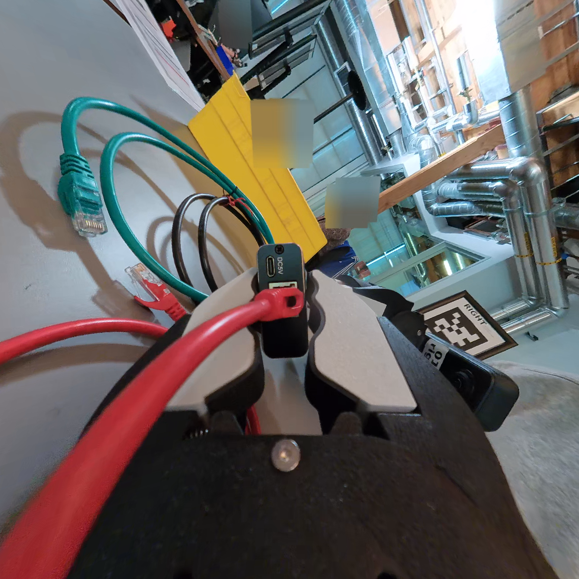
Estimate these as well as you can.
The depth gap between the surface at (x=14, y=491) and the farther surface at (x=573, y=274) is 2553 millimetres.
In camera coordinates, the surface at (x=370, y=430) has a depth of 64 millimetres.
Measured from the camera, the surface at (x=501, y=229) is 3045 millimetres away.
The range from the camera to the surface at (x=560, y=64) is 2239 millimetres.
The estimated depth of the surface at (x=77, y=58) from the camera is 196 millimetres.
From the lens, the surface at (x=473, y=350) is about 842 millimetres away.
